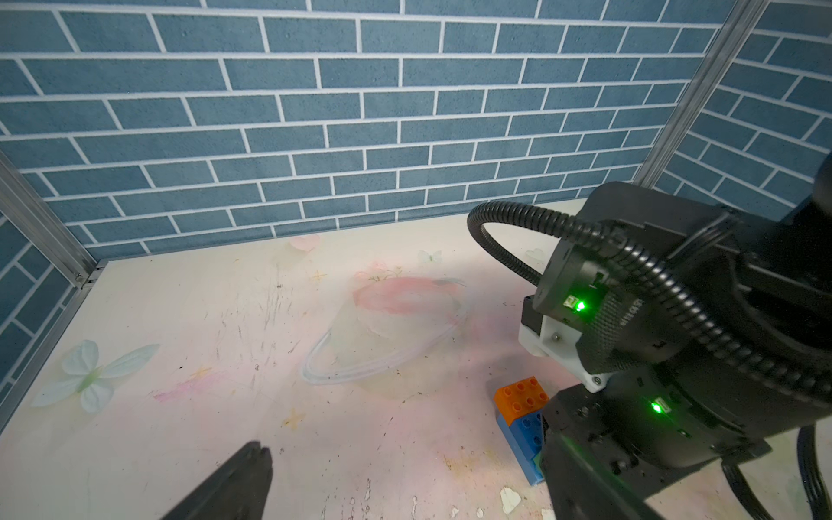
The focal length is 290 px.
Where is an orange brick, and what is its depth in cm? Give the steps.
Pixel: (521, 398)
Edge pixels: (499, 410), (541, 387)
Size in the image = √((541 - 499)² + (410 - 387)²) = 48 px
Actual size ≈ 5.0 cm
Depth = focal length · actual size / size in the image = 290 · 5.0 / 48 = 30.2 cm
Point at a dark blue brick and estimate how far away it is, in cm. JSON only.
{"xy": [102, 179], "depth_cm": 42.9}
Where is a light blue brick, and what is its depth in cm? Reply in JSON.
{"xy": [102, 31], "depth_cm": 33.7}
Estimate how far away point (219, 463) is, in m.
0.29
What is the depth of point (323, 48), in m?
0.40
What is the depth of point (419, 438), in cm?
30.8
